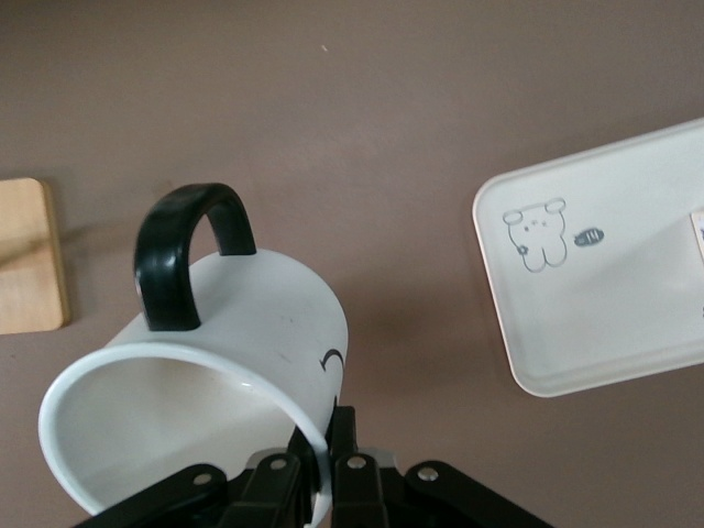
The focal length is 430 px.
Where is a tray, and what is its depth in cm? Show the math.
Pixel: (587, 233)
Edges: (584, 152), (639, 375)
Span in the image = √((639 − 584)² + (375 − 152)²) = 230 px
Actual span ≈ 22.1 cm
Distance from the camera = focal length × actual span / span in the image = 430 × 22.1 / 230 = 41.3 cm
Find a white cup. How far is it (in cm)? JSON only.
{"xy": [213, 384], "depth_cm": 20.6}
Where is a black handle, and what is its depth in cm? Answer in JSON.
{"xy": [162, 277], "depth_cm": 11.6}
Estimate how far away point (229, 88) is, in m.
0.420
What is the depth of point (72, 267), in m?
0.450
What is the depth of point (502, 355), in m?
0.422
